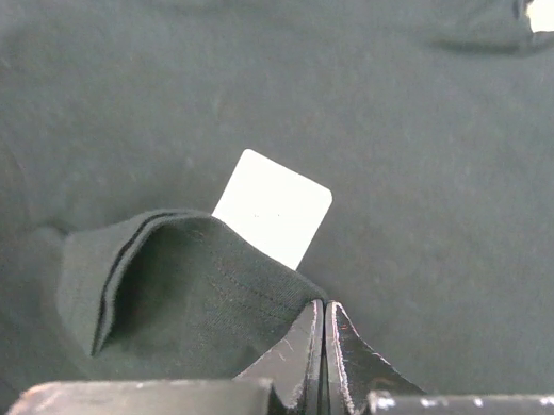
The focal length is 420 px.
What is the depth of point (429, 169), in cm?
21.8
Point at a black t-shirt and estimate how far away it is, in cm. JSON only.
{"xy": [484, 149], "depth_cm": 21.9}
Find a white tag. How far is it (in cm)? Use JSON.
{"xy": [273, 206], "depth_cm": 21.7}
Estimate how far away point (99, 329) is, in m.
0.181
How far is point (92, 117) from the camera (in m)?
0.212
